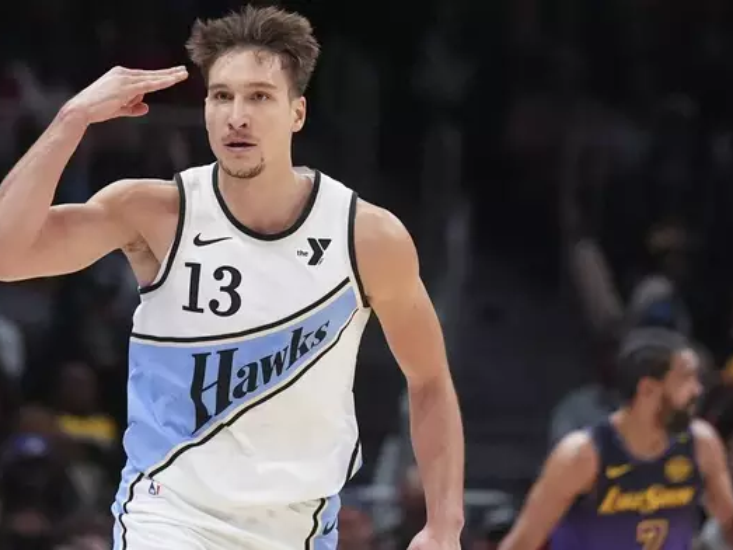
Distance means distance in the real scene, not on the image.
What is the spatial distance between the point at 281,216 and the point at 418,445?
0.68 m

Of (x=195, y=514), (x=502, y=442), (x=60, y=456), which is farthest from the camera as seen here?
(x=502, y=442)

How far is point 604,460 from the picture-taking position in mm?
13020

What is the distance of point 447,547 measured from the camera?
8.45 m

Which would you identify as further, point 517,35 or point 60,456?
point 517,35

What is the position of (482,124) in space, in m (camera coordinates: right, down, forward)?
(0.74, -0.96, 22.80)

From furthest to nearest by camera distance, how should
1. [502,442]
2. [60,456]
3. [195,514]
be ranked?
[502,442]
[60,456]
[195,514]

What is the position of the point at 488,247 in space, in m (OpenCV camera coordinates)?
(0.76, -0.17, 22.38)

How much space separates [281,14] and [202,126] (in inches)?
460

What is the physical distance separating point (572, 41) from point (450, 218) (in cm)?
240

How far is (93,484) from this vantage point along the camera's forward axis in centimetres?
1706

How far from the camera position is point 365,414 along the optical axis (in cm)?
2006

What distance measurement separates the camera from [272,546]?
8522mm

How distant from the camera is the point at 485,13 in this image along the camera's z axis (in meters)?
23.4

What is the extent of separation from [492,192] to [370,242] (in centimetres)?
1401

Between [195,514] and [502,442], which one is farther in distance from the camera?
[502,442]

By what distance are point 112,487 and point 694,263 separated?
19.1ft

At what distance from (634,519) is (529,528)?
1.71 feet

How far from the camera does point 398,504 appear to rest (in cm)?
1636

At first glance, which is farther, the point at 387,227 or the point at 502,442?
the point at 502,442

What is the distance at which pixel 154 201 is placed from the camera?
27.9 feet

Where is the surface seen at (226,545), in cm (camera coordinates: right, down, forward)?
(-33, 63, 843)

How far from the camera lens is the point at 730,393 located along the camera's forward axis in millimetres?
18307
